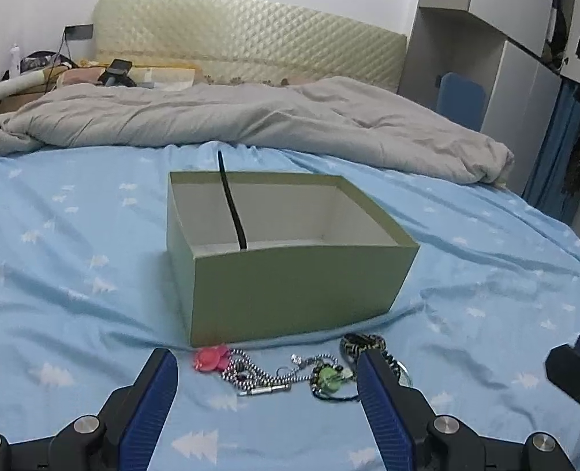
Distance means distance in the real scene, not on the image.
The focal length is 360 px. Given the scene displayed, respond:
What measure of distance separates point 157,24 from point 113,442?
6.395ft

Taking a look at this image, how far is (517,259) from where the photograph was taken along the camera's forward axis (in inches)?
24.77

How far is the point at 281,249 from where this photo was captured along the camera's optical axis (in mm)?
303

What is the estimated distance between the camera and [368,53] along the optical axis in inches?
73.32

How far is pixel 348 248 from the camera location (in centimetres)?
33.4

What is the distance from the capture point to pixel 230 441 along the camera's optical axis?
243mm

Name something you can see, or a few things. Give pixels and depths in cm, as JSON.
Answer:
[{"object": "black strap", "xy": [232, 208], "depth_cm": 42.0}, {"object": "cream quilted headboard", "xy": [250, 35], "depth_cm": 167.4}]

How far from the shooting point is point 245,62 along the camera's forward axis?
5.719 ft

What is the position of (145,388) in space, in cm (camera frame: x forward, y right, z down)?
(8.6, -4.0, 4.2)

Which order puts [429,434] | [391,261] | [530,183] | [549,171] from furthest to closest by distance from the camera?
[530,183] → [549,171] → [391,261] → [429,434]

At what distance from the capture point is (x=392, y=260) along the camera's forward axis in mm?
364

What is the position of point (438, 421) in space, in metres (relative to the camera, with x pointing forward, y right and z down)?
(0.073, 0.037, 0.045)

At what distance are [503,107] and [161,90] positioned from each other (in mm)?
1884

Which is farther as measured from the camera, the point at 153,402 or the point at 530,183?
the point at 530,183

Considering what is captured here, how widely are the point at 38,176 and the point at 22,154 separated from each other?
0.551 ft

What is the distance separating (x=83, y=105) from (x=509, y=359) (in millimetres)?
1036

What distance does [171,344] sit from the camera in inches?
12.28

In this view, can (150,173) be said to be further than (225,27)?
No
